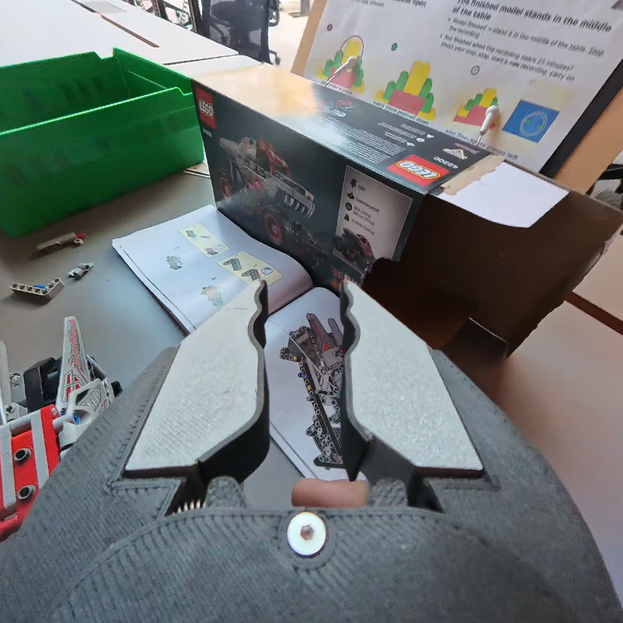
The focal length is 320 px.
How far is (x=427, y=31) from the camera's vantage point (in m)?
0.298

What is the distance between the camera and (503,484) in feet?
0.202

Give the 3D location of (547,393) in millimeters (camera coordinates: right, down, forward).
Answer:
(195, 69, 270)

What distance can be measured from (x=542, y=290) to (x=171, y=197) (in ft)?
1.386

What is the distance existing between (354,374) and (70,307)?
12.58 inches

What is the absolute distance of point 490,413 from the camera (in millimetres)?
75

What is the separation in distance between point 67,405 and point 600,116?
1.274 ft

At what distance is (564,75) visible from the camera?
248mm

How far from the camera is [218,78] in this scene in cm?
30.4

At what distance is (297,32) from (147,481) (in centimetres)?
530.5

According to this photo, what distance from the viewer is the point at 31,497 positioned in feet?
0.411

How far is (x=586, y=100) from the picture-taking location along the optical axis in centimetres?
24.3

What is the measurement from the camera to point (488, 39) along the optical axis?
0.272 metres

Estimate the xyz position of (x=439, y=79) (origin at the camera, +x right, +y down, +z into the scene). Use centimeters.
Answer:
(11.6, -21.2, 29.8)

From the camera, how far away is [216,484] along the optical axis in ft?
0.193

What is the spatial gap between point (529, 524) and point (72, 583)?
7.3 centimetres

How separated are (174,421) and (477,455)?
6.5 centimetres

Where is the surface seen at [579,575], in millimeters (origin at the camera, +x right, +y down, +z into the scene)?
(41, 41, 50)
